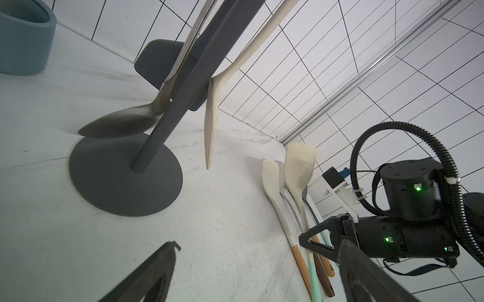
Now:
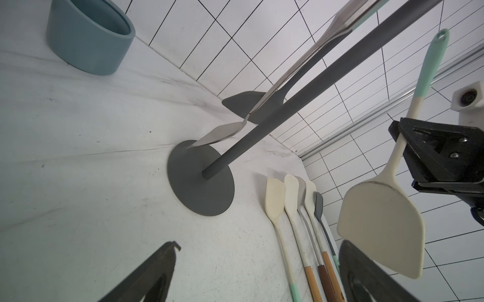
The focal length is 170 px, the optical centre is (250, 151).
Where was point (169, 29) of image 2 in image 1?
[112, 19]
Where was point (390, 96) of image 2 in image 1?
[359, 69]
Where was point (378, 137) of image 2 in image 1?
[352, 111]
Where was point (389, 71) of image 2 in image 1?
[354, 44]
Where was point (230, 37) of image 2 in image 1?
[184, 22]
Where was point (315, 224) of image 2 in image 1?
[301, 205]
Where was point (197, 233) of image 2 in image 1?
[165, 233]
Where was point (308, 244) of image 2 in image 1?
[294, 225]
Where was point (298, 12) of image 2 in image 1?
out of view
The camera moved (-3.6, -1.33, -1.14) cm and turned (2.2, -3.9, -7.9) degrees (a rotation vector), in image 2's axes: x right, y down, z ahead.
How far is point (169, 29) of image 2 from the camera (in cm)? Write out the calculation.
In image 1: (112, 19)
Lens distortion: small, but non-square pixels can throw off triangulation
Depth ≈ 38.0 cm
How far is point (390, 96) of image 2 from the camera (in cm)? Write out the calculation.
In image 1: (359, 69)
Lens distortion: small
With the camera's turn undone = (359, 69) rotated by (-2.2, 3.9, 7.9) degrees = (384, 90)
Shift in x = 384 − 390 = -6 px, too small to triangulate
Depth ≈ 71.1 cm
